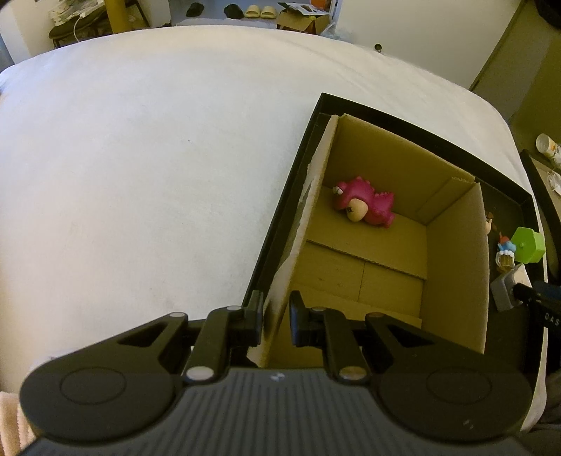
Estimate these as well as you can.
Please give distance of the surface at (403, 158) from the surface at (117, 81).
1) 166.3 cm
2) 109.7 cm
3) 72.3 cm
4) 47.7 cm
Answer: 4)
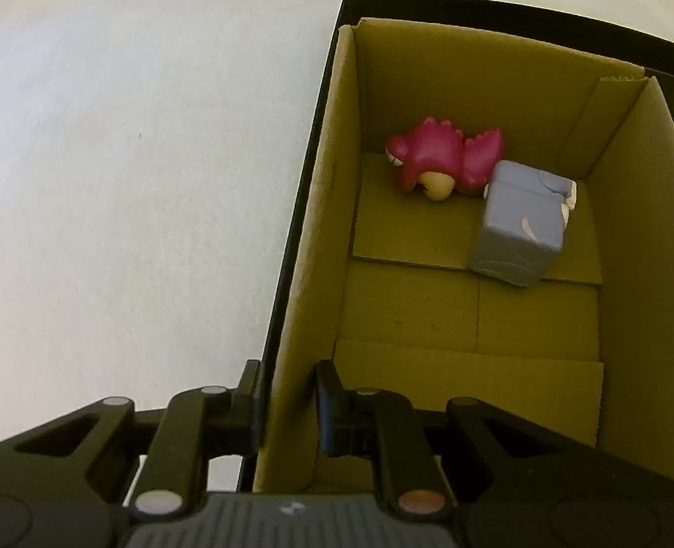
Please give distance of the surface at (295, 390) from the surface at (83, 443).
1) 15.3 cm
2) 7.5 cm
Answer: 2)
